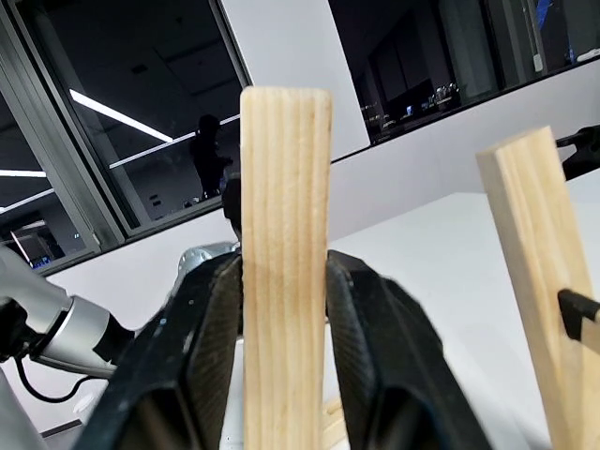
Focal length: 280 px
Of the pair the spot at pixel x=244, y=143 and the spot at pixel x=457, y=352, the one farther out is the spot at pixel x=457, y=352.
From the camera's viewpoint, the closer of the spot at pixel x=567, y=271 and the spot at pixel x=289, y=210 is the spot at pixel x=289, y=210.
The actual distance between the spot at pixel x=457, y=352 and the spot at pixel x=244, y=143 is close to 36.2 cm.
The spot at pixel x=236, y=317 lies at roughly 9.1 cm from the camera.
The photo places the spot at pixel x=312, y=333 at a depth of 9.6 cm.
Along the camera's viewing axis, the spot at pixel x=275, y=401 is 9.7 cm out.
